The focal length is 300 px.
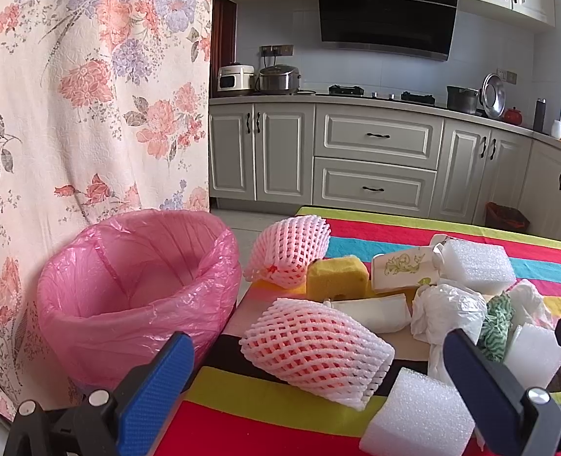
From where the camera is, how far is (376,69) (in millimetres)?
1876

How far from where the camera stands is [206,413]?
0.215 metres

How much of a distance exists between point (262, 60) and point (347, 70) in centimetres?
66.9

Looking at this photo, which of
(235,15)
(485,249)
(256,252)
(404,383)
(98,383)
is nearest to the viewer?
(404,383)

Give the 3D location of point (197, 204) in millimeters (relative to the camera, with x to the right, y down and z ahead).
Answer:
(-190, -54, 671)

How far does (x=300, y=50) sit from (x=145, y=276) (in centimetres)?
213.0

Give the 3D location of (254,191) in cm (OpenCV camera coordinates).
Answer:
(-17.6, -24.5, 200.6)

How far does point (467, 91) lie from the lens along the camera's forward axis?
1.342 meters

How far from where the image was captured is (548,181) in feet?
3.617

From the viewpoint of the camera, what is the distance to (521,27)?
1.309 metres

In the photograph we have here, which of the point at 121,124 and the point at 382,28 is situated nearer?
the point at 121,124

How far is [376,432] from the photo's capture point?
0.150 meters

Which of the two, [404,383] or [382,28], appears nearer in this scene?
[404,383]

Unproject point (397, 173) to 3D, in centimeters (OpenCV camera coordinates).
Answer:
(67.4, -33.0, 165.6)

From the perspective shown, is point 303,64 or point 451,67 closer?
point 451,67

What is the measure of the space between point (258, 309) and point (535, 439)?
31.4cm

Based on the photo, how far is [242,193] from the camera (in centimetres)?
204.0

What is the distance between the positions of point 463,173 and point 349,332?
168.8 cm

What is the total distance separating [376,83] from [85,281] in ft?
7.035

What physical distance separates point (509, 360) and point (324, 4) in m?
2.146

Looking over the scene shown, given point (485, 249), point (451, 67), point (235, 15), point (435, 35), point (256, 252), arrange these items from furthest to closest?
point (235, 15) > point (451, 67) > point (435, 35) > point (256, 252) > point (485, 249)

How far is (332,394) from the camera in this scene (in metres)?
0.200

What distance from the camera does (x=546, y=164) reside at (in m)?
1.123
